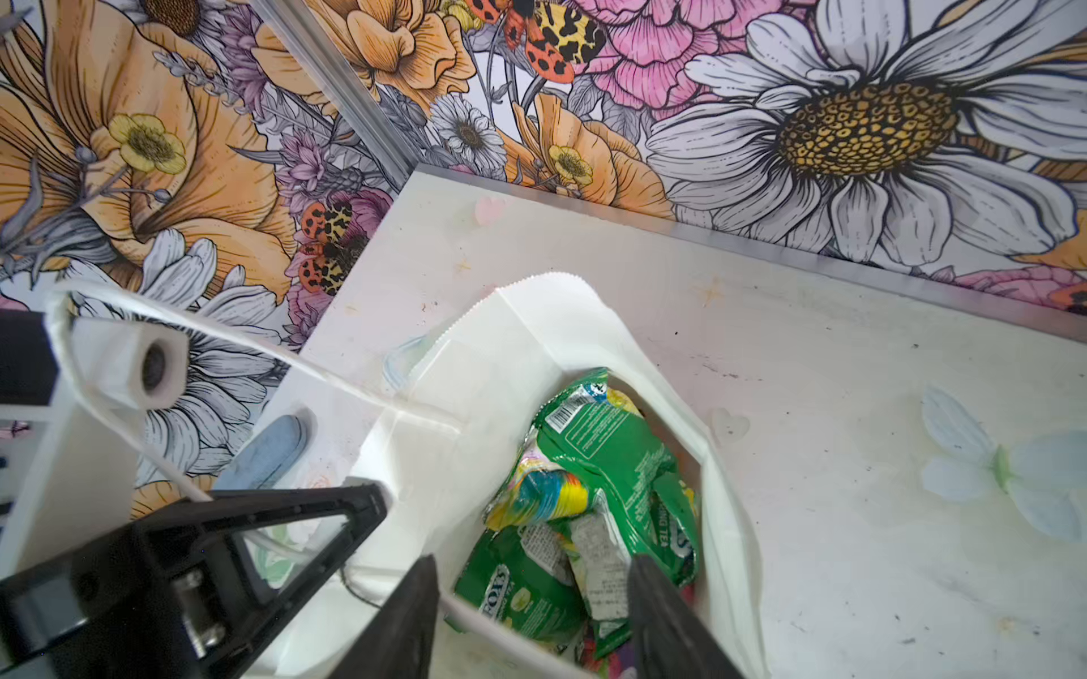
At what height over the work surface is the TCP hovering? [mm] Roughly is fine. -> 301 mm
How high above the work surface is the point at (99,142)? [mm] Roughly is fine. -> 281 mm
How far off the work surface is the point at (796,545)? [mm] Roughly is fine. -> 0 mm
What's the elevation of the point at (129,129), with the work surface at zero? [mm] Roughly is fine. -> 271 mm
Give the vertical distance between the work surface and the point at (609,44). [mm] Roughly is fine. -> 187 mm
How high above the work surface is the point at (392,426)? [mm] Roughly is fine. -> 261 mm
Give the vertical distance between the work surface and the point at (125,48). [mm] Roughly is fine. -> 306 mm
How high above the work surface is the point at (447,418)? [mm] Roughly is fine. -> 234 mm
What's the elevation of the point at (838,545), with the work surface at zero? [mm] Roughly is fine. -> 0 mm
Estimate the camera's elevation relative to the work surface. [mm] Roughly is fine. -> 402 mm
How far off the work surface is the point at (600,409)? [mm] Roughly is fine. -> 157 mm
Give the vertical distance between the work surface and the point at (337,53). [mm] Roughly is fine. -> 178 mm
